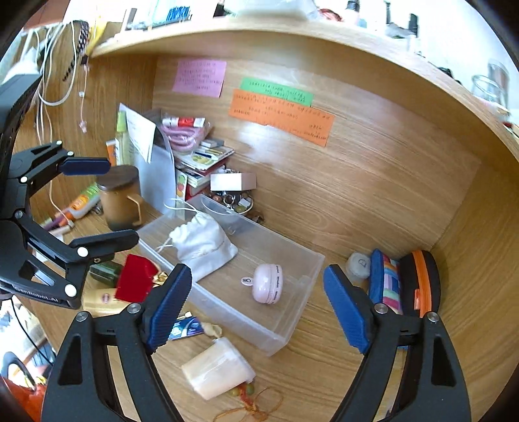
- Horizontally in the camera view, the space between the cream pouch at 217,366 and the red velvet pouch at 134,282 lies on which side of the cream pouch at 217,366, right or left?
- Left
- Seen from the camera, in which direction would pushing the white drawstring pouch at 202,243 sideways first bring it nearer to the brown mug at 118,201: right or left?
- Left
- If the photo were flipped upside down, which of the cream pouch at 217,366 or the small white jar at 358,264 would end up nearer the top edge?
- The cream pouch
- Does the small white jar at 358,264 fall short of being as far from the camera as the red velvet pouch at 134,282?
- No
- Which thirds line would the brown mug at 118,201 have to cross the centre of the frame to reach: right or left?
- Right
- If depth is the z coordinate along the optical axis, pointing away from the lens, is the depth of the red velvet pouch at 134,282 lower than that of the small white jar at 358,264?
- Yes
